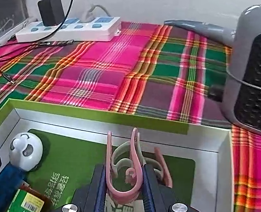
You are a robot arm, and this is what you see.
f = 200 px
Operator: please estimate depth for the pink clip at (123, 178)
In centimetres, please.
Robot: 11.4 cm
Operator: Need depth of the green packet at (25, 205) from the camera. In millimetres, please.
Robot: 120 mm
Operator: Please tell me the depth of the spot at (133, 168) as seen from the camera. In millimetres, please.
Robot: 111 mm
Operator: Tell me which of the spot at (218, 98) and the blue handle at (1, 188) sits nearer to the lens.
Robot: The blue handle at (1, 188)
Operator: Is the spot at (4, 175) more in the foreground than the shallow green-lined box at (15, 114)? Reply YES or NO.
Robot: YES
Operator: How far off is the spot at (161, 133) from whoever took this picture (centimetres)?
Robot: 17.9 cm
